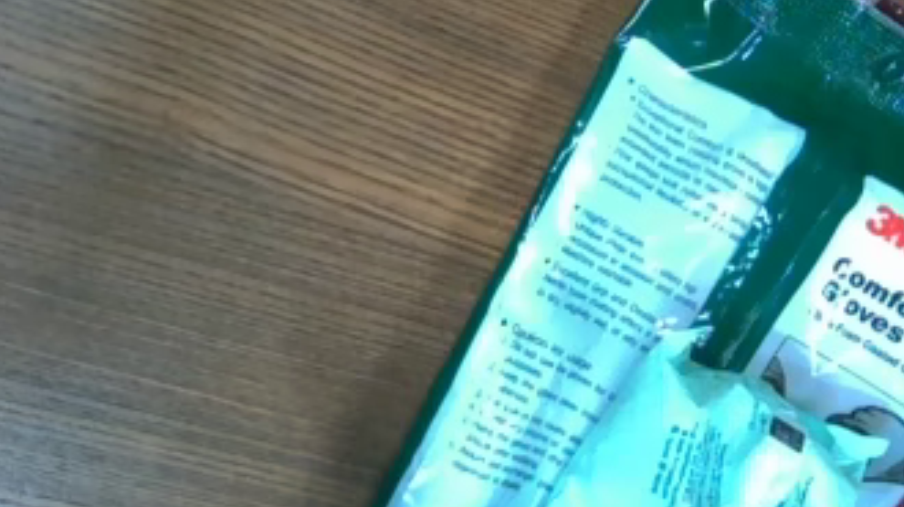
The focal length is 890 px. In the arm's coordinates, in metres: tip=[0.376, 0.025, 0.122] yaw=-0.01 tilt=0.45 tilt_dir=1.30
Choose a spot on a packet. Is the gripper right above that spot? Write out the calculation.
Packet: at (806, 198)
Spot straight below the gripper: (377, 279)
Gap right in the image ≈ 0.110 m
Gap up in the image ≈ 0.022 m
Image right, in the arm's axes = (cos(yaw), sin(yaw)) = (cos(-0.01), sin(-0.01)) = (1.000, -0.010)
Image up, in the arm's axes = (-sin(yaw), cos(yaw)) = (0.010, 1.000)
Move = gap right × image right + gap up × image up = 0.110 × (1.000, -0.010) + 0.022 × (0.010, 1.000) = (0.110, 0.021) m
Target = tip + move = (0.376, 0.025) + (0.110, 0.021) = (0.486, 0.046) m
Length of the move = √(0.110² + 0.021²) = 0.112 m
Lined up (within 0.02 m)? 0.112 ≥ 0.02, so no
